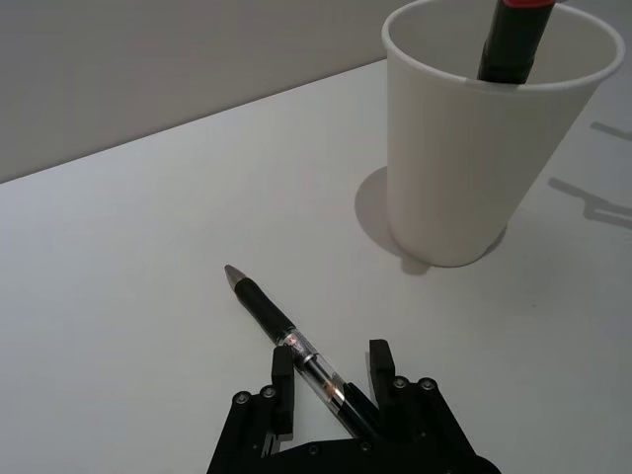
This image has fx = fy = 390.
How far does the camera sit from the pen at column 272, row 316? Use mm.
The pen at column 272, row 316 sits about 184 mm away.
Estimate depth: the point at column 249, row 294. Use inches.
Its depth is about 7.6 in.
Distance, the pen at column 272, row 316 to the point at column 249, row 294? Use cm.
Around 1.8 cm, point to point.
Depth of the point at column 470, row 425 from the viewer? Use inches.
Somewhere near 6.2 in.
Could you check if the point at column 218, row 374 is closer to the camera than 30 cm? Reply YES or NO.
YES
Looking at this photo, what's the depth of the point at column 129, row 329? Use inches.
It's about 7.7 in away.
